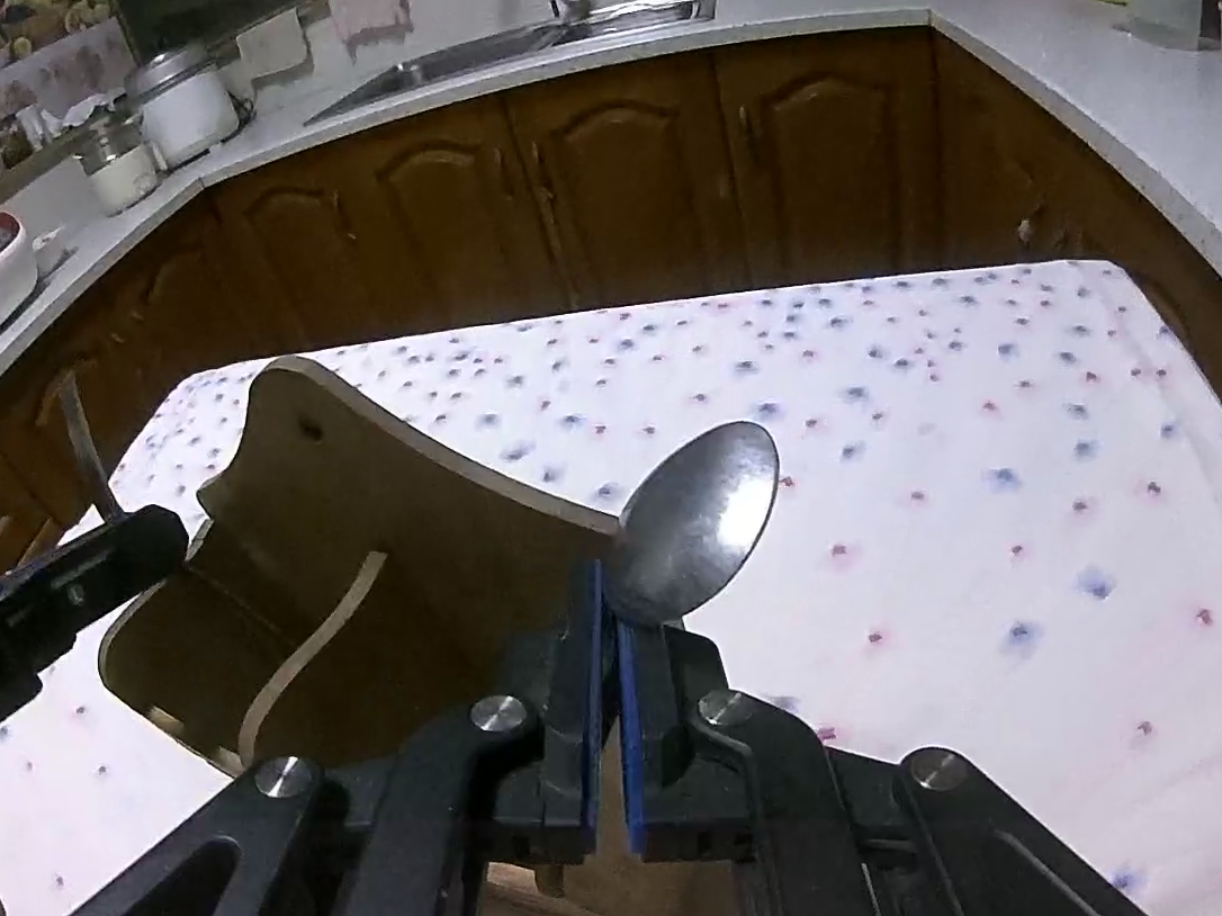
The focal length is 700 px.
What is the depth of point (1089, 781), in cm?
16.4
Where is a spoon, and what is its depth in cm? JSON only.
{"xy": [692, 524], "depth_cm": 10.6}
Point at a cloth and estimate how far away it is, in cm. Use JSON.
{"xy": [367, 6], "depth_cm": 146.9}
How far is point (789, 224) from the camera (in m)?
1.144
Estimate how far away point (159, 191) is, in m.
1.300
